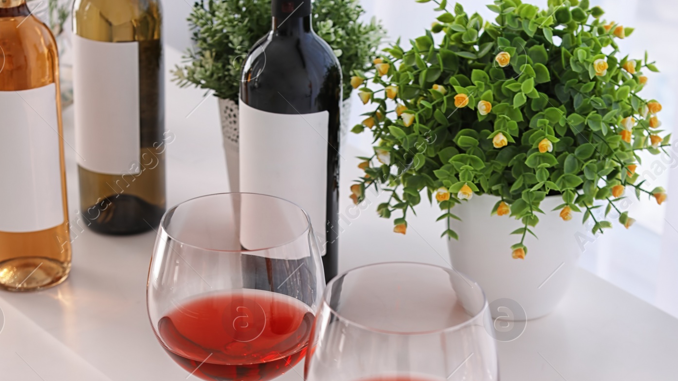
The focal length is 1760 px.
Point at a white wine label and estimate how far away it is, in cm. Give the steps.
Pixel: (286, 160)
Edge pixels: (240, 100), (325, 252)
Apparent size = √((325 - 240)² + (252 - 100)²) = 174 px
Actual size ≈ 12.6 cm
Distance from the camera = focal length × actual size / apparent size = 1760 × 12.6 / 174 = 127.4 cm
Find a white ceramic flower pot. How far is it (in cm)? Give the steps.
Pixel: (499, 261)
Edge pixels: (454, 229), (571, 273)
Apparent size = √((571 - 454)² + (273 - 229)²) = 125 px
Actual size ≈ 9.5 cm
Distance from the camera = focal length × actual size / apparent size = 1760 × 9.5 / 125 = 133.8 cm
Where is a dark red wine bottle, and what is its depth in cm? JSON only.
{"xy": [292, 100], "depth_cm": 126.1}
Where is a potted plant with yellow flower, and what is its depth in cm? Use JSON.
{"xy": [510, 135], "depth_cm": 127.4}
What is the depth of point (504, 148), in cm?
128.1
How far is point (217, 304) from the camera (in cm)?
108.2
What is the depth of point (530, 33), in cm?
129.7
